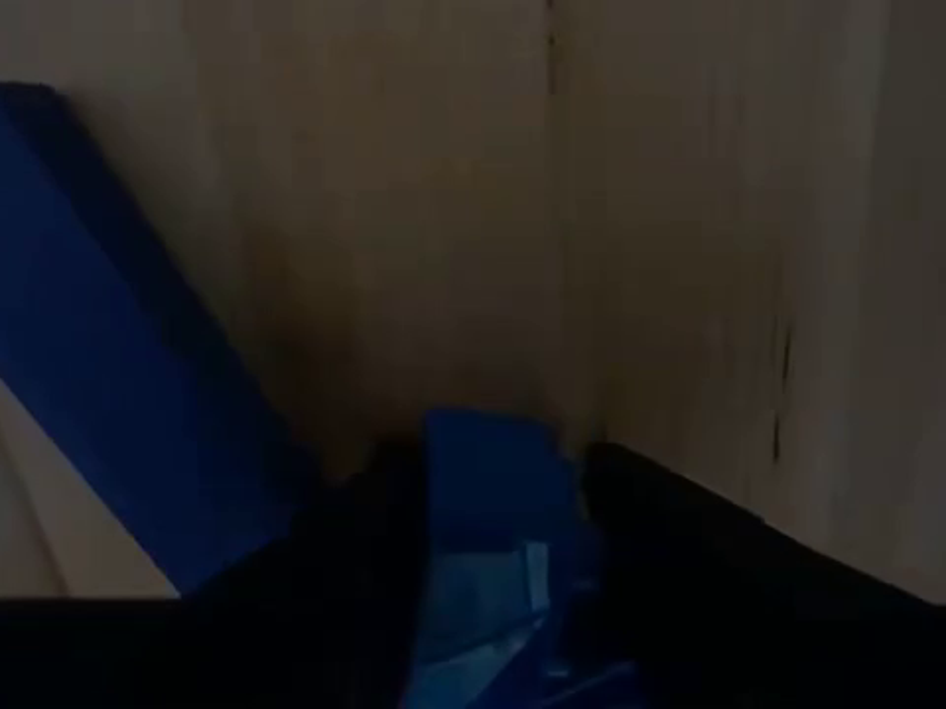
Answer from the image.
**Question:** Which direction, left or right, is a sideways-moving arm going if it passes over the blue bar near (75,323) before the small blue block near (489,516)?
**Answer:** Right.

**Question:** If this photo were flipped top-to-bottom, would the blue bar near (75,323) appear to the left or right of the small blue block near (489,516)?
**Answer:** Left.

